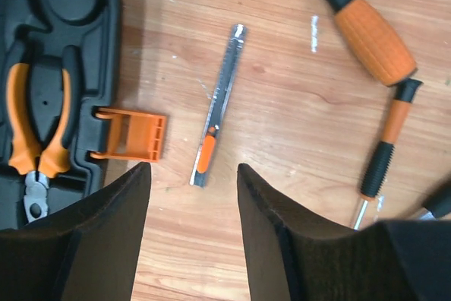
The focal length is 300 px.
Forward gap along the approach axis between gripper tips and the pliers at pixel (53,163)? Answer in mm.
~34 millimeters
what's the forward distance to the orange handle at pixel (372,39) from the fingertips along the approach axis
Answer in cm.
~9.0 centimeters
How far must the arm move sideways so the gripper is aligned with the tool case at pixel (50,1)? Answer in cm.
left: 9.8 centimeters
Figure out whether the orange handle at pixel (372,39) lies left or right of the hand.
right
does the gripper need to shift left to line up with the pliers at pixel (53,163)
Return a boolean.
true
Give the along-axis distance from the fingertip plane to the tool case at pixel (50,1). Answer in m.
~0.113 meters
